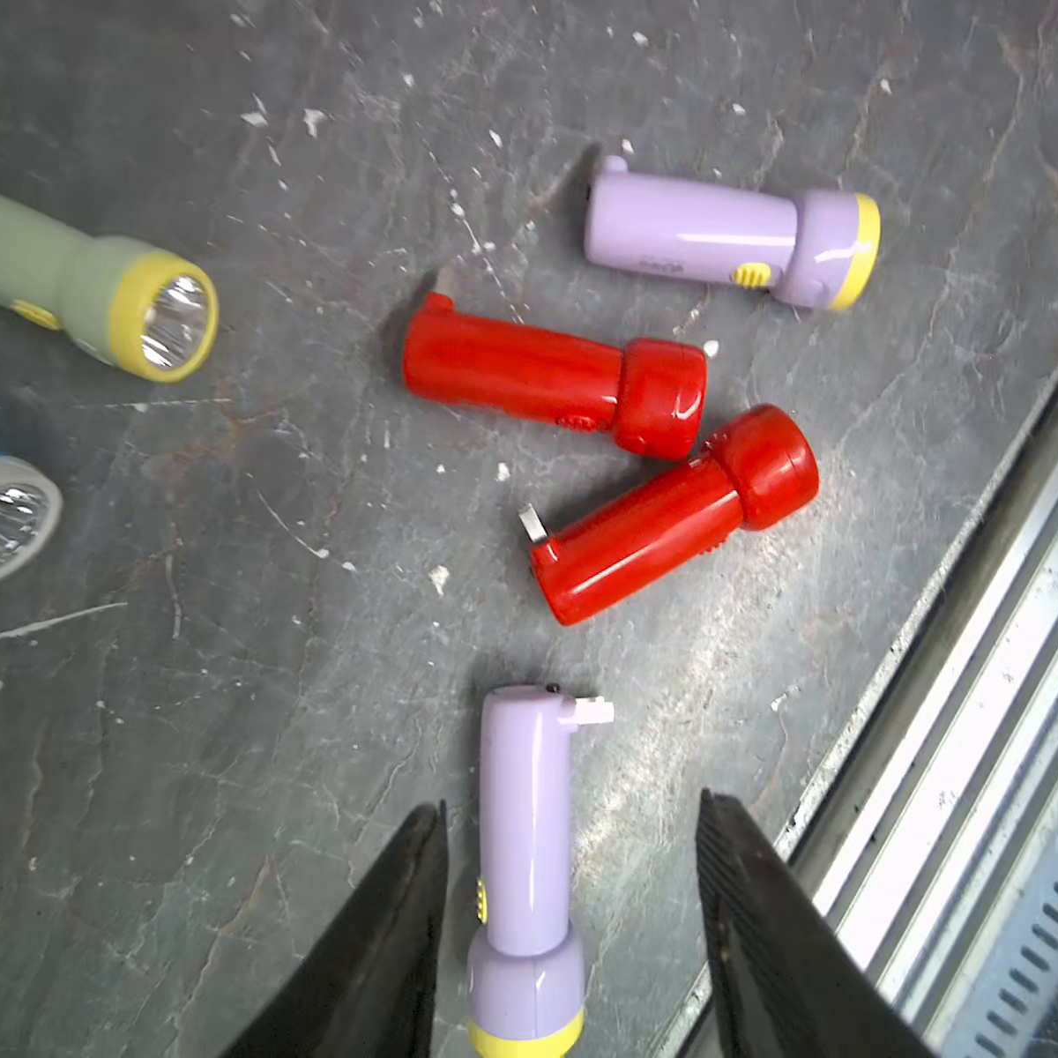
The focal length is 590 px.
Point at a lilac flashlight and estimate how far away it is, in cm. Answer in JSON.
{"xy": [794, 248], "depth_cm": 24.8}
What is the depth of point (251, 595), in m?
0.25
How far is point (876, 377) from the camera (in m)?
0.29
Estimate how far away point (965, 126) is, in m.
0.30
